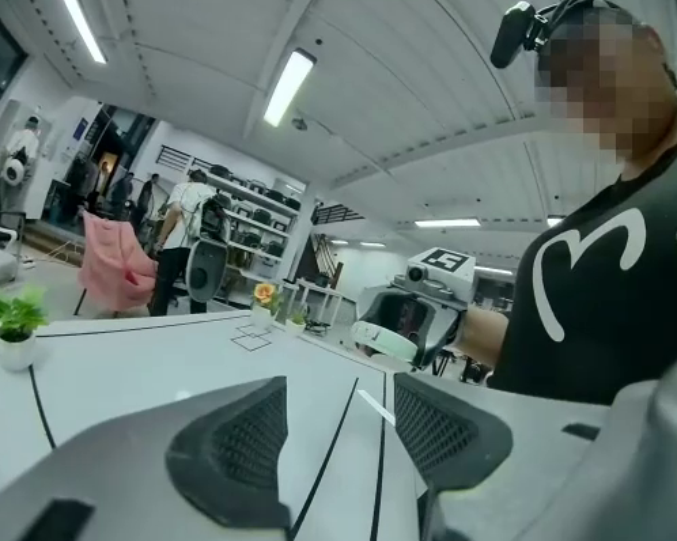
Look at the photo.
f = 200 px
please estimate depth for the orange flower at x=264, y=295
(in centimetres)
61.2 cm.
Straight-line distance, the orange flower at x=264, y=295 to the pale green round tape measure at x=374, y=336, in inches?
~20.9 in
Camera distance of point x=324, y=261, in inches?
238.3 in, roughly.
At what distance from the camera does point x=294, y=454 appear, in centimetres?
21.0 cm, roughly.
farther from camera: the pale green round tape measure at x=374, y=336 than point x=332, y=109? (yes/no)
no
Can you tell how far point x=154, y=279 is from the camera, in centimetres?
I'd say 159.8 cm.
